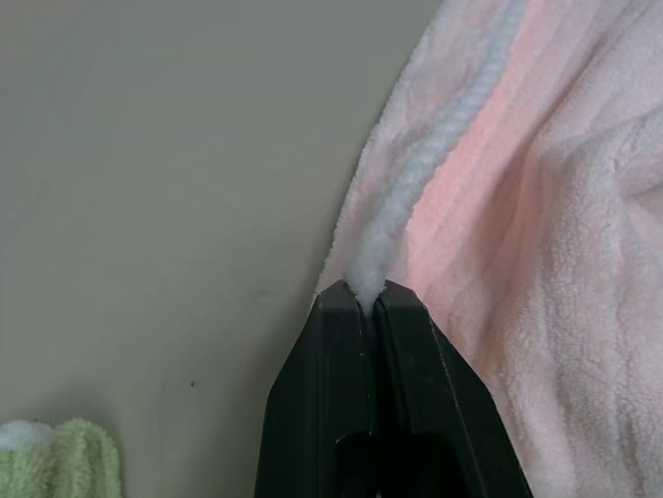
The distance between the lens and the spot at (440, 388) is 0.063 m.
Relative to the camera, the spot at (311, 332) sits at a depth of 0.072 m.
The distance from the spot at (497, 388) to the spot at (600, 98) is 0.102 m.
